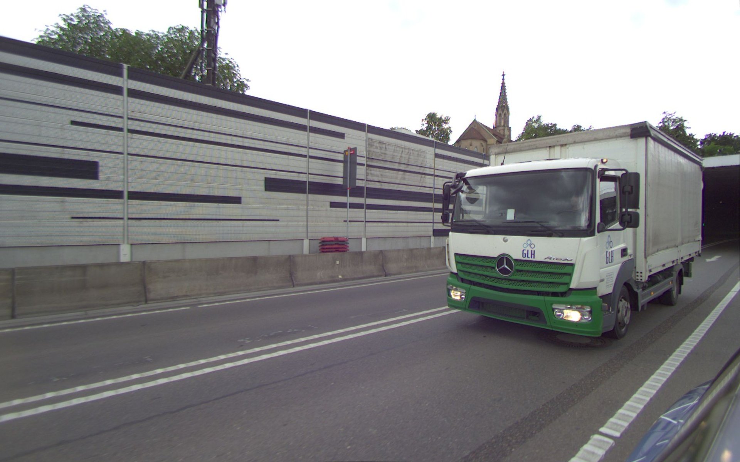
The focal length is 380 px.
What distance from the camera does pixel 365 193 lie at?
45.7ft

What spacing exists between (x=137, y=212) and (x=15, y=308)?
3057 mm

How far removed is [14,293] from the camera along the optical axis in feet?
21.9

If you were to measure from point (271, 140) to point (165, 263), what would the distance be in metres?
4.71

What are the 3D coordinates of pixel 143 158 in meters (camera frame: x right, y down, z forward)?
(-5.29, -1.57, 9.13)

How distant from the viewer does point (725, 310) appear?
7056 millimetres

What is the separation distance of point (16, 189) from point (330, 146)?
7.96 m

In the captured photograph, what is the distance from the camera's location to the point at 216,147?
10.2 meters

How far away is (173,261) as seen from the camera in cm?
839

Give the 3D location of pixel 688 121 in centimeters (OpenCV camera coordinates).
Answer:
(5184, -1617, 6123)

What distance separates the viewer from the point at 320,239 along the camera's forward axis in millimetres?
12633

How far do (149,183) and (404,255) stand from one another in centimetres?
804

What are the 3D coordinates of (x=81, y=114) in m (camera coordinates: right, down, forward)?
(-6.19, -2.35, 8.34)

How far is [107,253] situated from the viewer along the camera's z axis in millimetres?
8735

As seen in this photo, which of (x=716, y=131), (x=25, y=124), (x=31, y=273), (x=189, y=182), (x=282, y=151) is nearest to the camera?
(x=31, y=273)

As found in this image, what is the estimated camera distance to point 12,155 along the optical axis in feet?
25.0

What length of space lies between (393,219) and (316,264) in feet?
15.8

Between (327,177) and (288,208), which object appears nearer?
(288,208)

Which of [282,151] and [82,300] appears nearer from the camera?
[82,300]

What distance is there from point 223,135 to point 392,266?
6.50 meters

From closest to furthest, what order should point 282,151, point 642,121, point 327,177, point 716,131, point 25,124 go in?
point 642,121
point 25,124
point 282,151
point 327,177
point 716,131

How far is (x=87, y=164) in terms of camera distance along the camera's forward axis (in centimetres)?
843

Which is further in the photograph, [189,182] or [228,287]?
[189,182]
